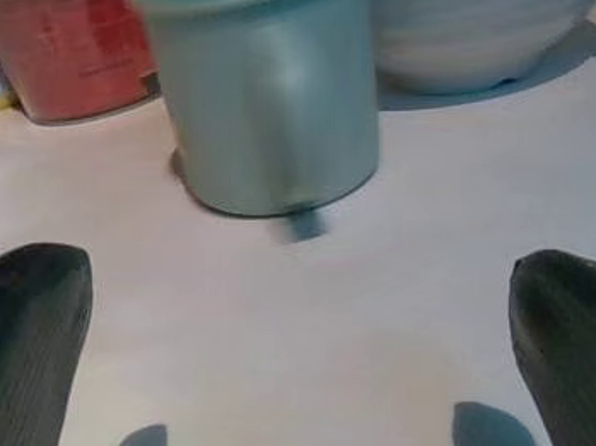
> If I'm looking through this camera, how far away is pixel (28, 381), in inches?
3.0 in
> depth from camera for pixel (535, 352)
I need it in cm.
9.9 cm
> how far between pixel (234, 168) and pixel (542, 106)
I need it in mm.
137 mm
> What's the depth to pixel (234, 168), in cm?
23.8 cm
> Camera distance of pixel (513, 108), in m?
0.298 m
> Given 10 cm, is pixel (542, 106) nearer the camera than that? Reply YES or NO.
NO
